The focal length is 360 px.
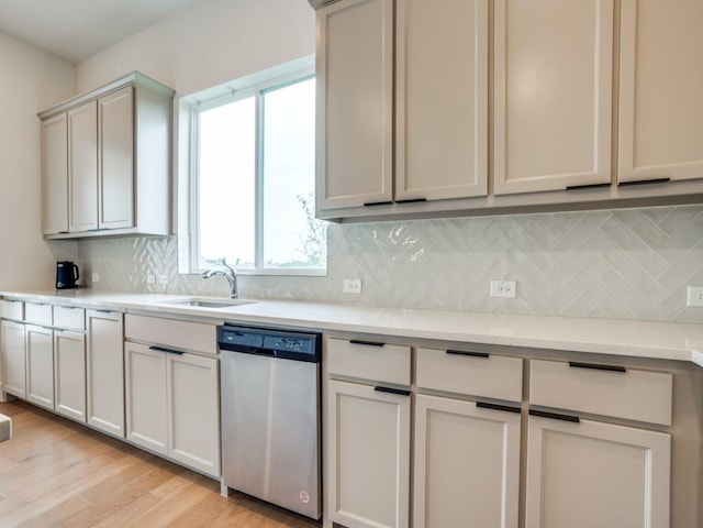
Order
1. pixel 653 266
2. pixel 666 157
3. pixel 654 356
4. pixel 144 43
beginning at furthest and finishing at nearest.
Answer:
1. pixel 144 43
2. pixel 653 266
3. pixel 666 157
4. pixel 654 356

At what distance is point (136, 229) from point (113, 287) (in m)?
1.05

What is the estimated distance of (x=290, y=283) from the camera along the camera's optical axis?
2471 mm

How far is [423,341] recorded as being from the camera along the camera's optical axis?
1.41 metres

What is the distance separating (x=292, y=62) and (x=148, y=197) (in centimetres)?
151

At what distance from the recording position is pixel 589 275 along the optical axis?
5.44 ft

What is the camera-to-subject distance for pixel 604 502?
1.16 m

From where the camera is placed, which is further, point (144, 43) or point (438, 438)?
point (144, 43)

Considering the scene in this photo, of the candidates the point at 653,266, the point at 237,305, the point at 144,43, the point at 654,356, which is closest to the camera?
the point at 654,356

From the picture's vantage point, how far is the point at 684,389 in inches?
42.2

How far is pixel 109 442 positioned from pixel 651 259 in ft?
10.9

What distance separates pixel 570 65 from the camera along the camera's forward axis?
1414 millimetres

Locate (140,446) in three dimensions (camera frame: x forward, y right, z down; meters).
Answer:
(2.26, -1.31, 1.13)

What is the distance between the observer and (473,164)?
160cm

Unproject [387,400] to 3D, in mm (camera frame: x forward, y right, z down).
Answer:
(1473, 145, 554)

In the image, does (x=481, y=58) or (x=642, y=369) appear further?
(x=481, y=58)

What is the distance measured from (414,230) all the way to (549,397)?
3.58ft

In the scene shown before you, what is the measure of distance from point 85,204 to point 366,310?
9.08 ft

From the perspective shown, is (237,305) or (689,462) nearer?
(689,462)

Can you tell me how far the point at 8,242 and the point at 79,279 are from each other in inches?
25.7

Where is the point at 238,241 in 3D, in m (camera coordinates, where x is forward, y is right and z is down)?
(2.84, -0.88, -0.18)

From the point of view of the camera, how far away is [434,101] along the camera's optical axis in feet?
5.48

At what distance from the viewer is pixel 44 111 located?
337 cm
